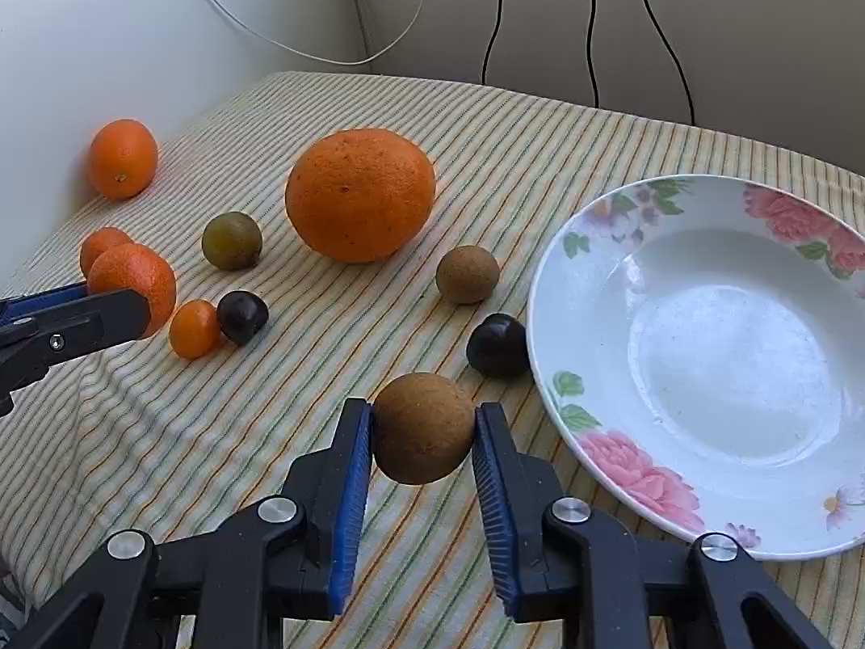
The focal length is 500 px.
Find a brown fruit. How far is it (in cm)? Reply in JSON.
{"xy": [424, 419], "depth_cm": 10.5}
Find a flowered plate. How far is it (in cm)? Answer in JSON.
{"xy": [734, 360], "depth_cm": 16.6}
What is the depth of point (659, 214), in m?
0.203
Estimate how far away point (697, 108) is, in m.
0.420
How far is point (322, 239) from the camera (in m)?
0.223
